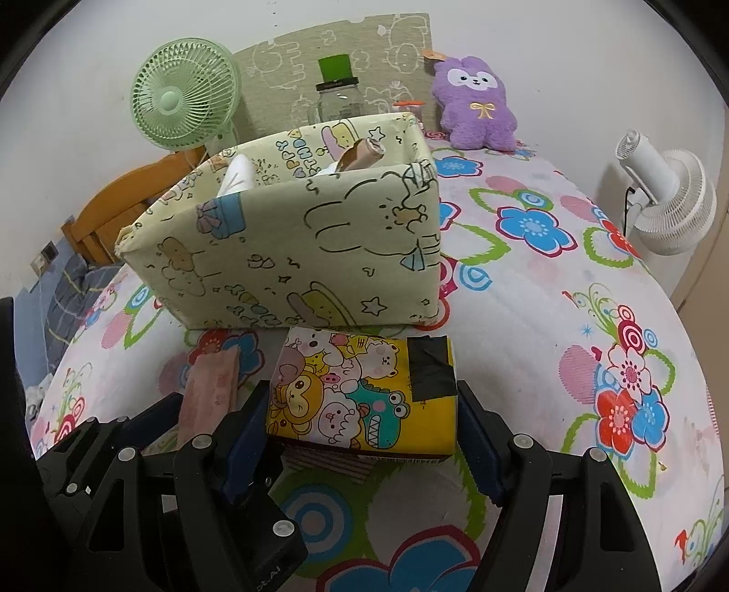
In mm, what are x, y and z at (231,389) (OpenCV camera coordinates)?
(-77, 45, 147)

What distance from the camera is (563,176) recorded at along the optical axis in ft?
0.97

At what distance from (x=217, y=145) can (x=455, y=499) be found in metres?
0.78

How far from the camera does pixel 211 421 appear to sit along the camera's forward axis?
133mm

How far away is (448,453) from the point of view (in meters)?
0.09

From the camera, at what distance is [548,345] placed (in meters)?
0.14

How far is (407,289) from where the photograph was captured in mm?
139

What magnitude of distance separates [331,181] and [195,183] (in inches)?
7.00

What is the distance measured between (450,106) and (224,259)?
45.2 cm

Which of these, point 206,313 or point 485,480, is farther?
point 206,313

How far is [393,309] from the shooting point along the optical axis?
151 mm

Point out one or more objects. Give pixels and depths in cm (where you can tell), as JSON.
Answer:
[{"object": "yellow cartoon tissue pack", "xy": [365, 401], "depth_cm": 10.0}, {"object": "purple plush", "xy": [474, 105], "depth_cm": 33.9}, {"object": "white fan", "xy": [665, 201]}, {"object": "pale green fabric bin", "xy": [296, 255], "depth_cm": 13.0}]

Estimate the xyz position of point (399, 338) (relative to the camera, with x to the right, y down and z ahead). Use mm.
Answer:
(22, 15, 165)

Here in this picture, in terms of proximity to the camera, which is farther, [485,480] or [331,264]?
[331,264]

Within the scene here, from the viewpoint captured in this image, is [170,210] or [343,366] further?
[170,210]

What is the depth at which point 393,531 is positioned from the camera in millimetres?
95

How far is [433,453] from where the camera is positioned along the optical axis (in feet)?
0.28

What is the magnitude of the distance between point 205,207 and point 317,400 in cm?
10.0
